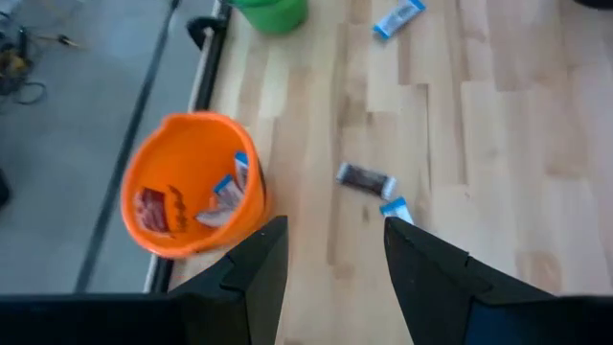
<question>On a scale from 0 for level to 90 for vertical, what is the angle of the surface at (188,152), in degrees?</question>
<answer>78°</answer>
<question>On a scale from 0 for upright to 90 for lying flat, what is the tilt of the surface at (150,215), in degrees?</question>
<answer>11°</answer>
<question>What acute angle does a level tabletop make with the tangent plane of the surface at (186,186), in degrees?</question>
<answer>70°</answer>
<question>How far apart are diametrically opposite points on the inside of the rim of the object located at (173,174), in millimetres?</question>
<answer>158 millimetres</answer>
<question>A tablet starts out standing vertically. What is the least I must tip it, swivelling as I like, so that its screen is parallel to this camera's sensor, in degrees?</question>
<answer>65°</answer>
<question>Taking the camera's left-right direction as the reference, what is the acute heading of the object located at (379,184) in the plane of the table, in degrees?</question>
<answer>24°</answer>
